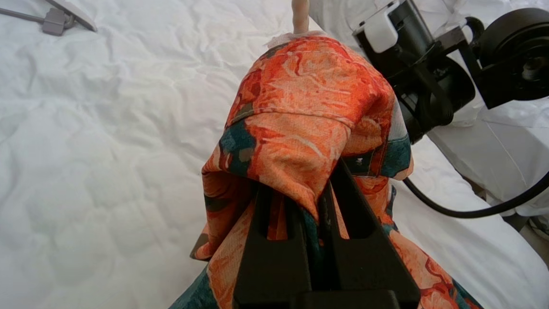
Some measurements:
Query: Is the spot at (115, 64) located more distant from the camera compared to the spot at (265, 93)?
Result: Yes.
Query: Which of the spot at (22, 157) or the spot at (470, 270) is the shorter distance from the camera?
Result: The spot at (22, 157).
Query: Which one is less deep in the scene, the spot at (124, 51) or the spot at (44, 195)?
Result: The spot at (44, 195).
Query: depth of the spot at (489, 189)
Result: ~39.8 in.
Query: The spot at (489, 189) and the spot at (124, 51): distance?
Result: ~44.0 in.
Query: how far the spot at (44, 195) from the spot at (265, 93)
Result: ~15.9 in.
